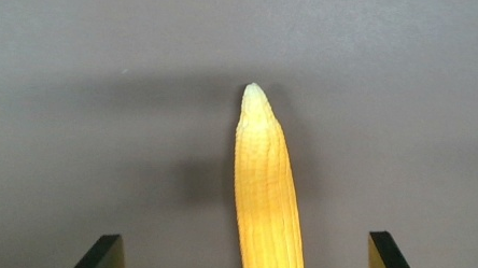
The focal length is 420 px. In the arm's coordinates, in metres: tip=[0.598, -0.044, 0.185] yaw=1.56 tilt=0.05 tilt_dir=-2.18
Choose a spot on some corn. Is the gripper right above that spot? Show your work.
Corn: at (264, 182)
Spot straight below the gripper: (265, 154)
Error right in the image ≈ -0.001 m
Error up in the image ≈ -0.019 m
Image right, in the arm's axes = (cos(yaw), sin(yaw)) = (cos(1.56), sin(1.56)) = (0.011, 1.000)
Image up, in the arm's axes = (-sin(yaw), cos(yaw)) = (-1.000, 0.011)
Move = error right × image right + error up × image up = -0.001 × (0.011, 1.000) + (-0.019) × (-1.000, 0.011) = (0.019, -0.001) m
New position = tip + move = (0.598, -0.044) + (0.019, -0.001) = (0.617, -0.045) m
Distance to move = √(0.019² + (-0.001)²) = 0.019 m
Lined up (within 0.02 m)? 0.019 < 0.02, so yes
